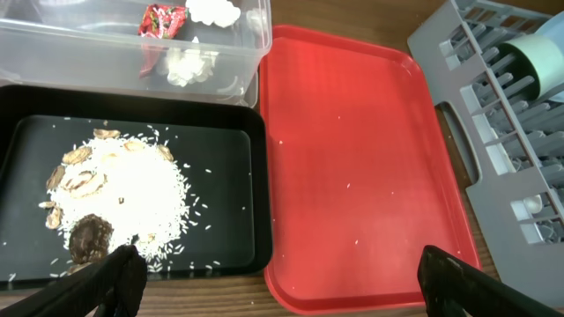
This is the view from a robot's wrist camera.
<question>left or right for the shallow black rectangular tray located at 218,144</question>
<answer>left</answer>
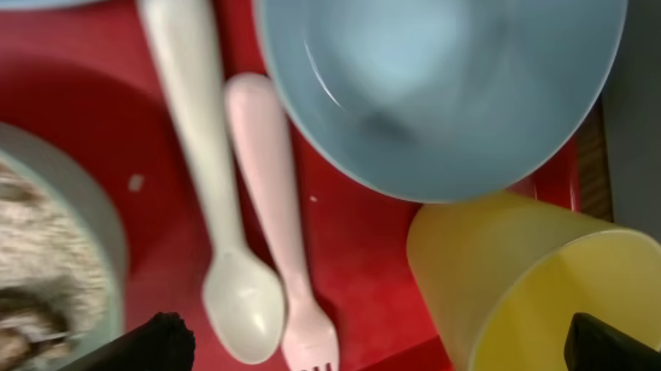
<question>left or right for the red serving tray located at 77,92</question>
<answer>left</answer>
